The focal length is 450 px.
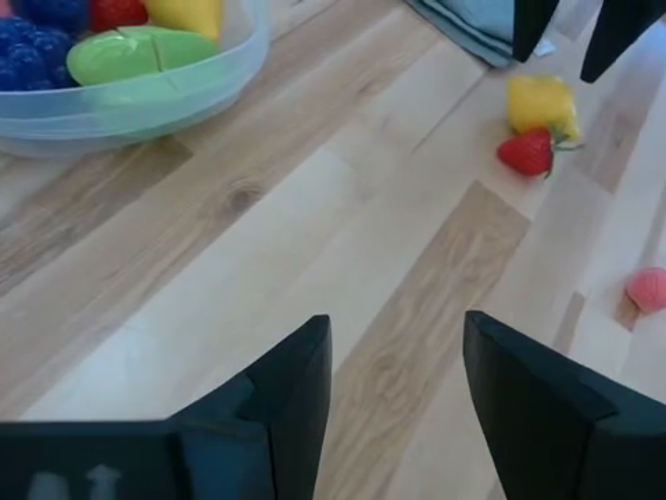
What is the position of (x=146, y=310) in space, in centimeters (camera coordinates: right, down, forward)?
(-8.3, 2.7, 20.5)

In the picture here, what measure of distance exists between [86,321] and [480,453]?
0.188 meters

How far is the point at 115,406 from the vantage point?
0.184 meters

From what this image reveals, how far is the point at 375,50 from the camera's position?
0.329 metres

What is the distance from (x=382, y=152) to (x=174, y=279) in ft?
0.485

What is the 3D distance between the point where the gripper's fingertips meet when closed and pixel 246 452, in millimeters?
64

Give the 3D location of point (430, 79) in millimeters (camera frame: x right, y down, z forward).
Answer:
(72, -126, 329)

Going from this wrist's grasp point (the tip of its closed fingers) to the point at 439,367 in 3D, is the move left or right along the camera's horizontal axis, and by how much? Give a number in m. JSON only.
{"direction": "right", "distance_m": 0.039}

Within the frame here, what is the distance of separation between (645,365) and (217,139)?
0.932 ft

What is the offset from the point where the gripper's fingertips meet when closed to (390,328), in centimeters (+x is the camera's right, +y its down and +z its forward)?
(1.4, 2.0, 12.0)

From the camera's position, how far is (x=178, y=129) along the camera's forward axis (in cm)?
24.4

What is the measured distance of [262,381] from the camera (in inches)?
2.80

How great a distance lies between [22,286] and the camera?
0.646ft

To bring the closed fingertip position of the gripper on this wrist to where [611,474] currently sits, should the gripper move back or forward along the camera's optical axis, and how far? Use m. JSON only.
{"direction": "back", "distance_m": 0.058}

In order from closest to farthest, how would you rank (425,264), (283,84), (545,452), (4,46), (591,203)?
(545,452) → (4,46) → (425,264) → (283,84) → (591,203)

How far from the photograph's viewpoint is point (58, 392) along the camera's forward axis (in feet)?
0.595

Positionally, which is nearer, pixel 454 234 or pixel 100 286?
pixel 100 286

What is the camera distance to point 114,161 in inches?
9.28

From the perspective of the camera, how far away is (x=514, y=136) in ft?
1.059

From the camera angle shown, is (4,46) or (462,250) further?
(462,250)

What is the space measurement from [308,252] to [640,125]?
0.326 meters

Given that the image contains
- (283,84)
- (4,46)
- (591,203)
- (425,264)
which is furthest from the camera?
(591,203)

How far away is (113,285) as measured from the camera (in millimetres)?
206

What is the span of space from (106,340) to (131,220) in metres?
0.060

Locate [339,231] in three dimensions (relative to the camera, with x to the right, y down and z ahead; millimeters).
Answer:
(4, -10, 249)

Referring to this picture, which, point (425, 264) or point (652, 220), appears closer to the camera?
point (425, 264)

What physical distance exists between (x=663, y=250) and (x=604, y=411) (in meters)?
0.320
